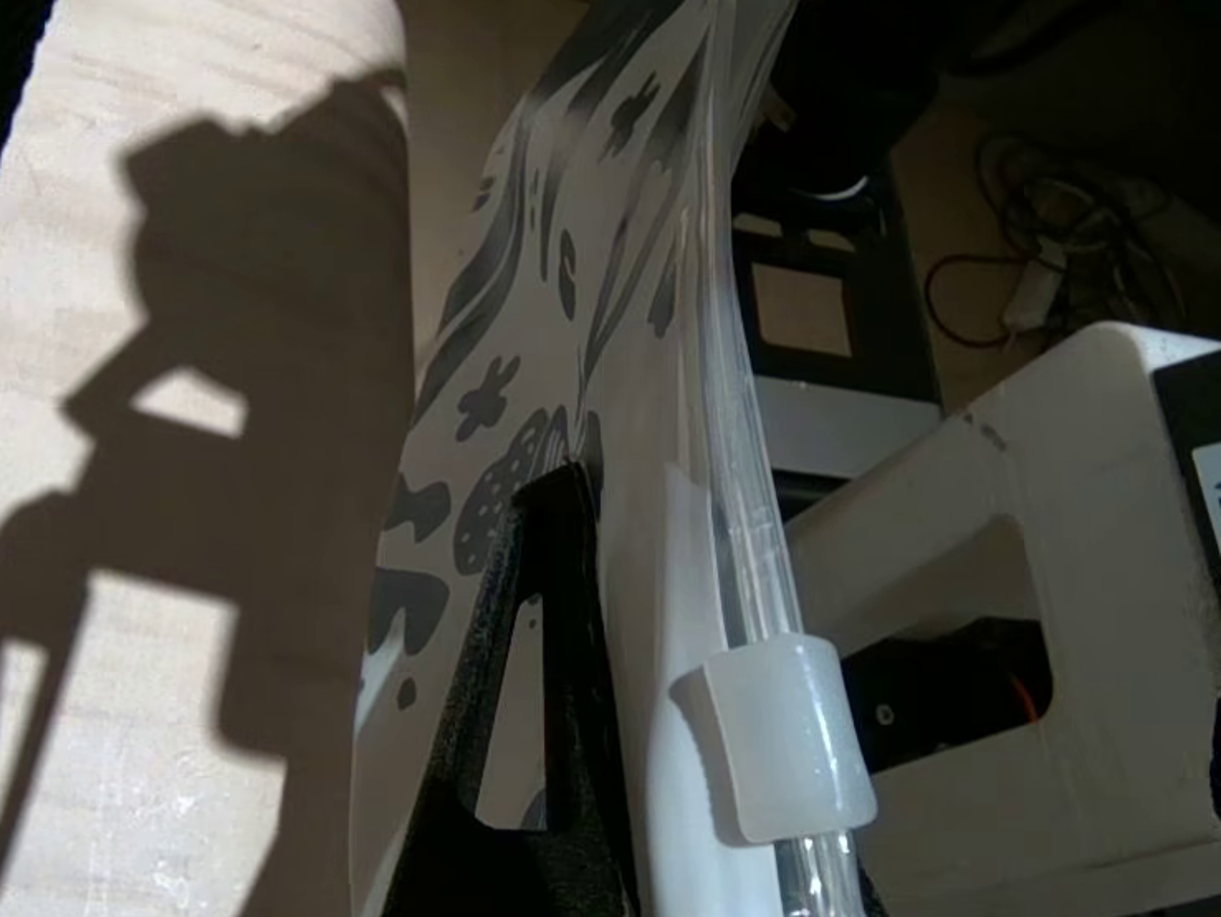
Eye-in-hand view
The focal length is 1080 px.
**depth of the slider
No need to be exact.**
7 cm, roughly.

